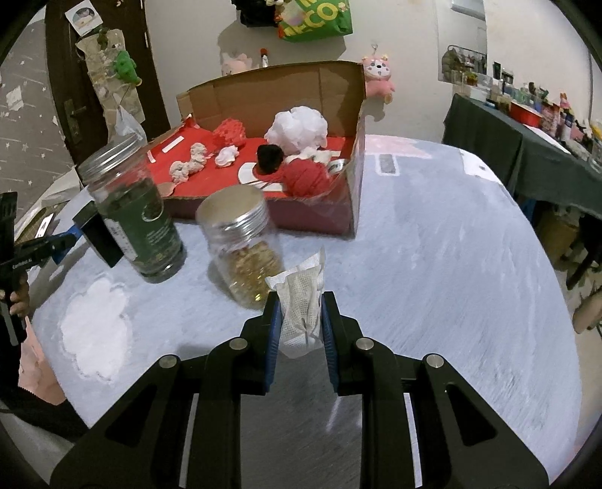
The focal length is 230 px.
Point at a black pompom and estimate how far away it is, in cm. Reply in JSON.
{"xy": [270, 155], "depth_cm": 28.7}
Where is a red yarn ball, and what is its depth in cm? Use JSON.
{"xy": [304, 177], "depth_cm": 22.3}
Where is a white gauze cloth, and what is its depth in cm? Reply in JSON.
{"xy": [300, 286], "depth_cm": 12.0}
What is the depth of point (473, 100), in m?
0.70
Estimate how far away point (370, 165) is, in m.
0.30
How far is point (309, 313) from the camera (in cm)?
11.0
